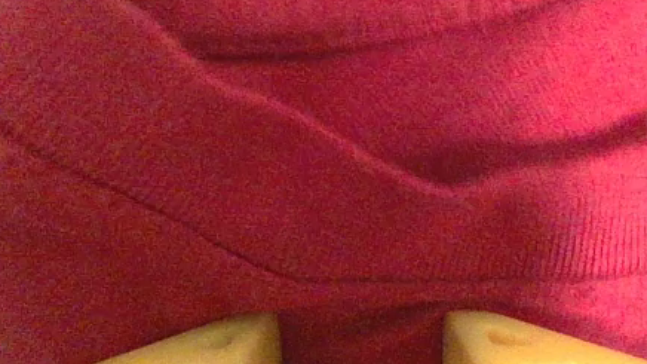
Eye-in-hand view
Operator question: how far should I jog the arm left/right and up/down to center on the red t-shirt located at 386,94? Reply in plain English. The alignment correction needed for the red t-shirt located at 386,94 in the tool frame is 0.1 in to the right and 1.5 in up.
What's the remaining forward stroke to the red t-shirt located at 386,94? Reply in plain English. Along the gripper's pointing direction, the red t-shirt located at 386,94 lies ahead of the fingertips by 0.4 in.
